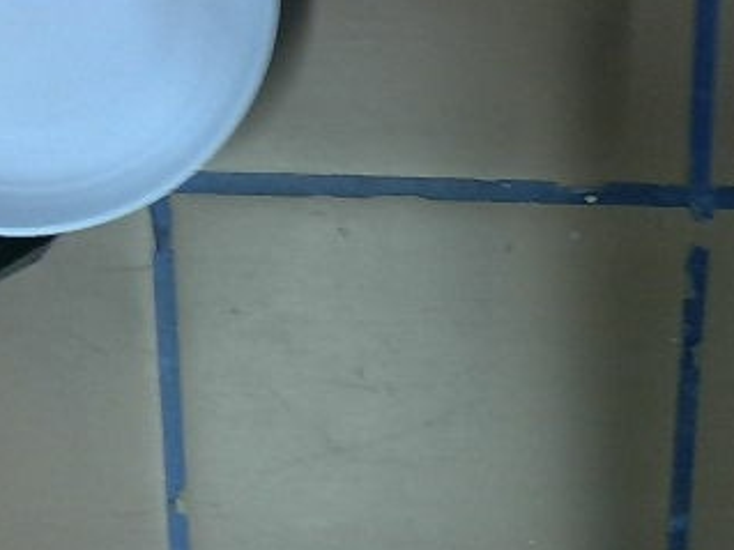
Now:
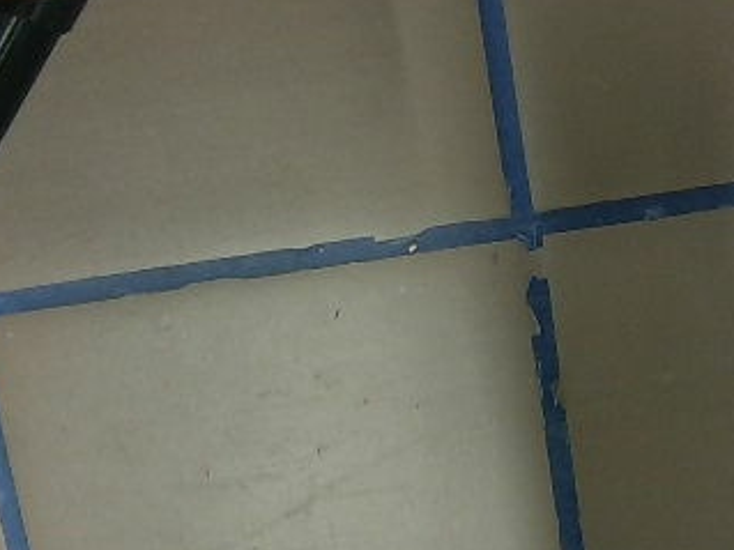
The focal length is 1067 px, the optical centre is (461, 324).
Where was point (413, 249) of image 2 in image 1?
[591, 200]
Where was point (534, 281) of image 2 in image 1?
[697, 250]
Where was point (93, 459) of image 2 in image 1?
[257, 343]
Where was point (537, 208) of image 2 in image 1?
[713, 182]
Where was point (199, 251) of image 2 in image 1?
[392, 168]
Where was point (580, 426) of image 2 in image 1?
[710, 388]
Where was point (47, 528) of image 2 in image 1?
[202, 399]
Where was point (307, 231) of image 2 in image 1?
[497, 166]
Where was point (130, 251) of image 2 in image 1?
[328, 157]
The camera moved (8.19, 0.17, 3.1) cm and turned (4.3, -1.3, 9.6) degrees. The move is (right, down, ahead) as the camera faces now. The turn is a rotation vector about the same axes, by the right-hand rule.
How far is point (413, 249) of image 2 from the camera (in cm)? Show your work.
Match in image 1: (591, 200)
Lens distortion: small
Corrected for the turn = (591, 200) rotated by (-4.3, 1.3, -9.6) degrees = (599, 258)
Disparity in x = 599 − 413 = 186 px
Pixels from centre = 599 − 461 = 138 px
Depth = (focal length × move right − pixels from centre × move ahead) / disparity = (1067 × 8.19 − 138 × 3.1) / 186 = (8738.73 − 427.8) / 186 = 8310.93 / 186 = 44.7 cm
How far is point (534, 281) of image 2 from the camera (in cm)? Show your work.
Match in image 1: (697, 250)
Lens distortion: small
Corrected for the turn = (697, 250) rotated by (-4.3, 1.3, -9.6) degrees = (712, 289)
Disparity in x = 712 − 534 = 178 px
Pixels from centre = 712 − 461 = 251 px
Depth = (focal length × move right − pixels from centre × move ahead) / disparity = (1067 × 8.19 − 251 × 3.1) / 178 = (8738.73 − 778.1) / 178 = 7960.63 / 178 = 44.7 cm
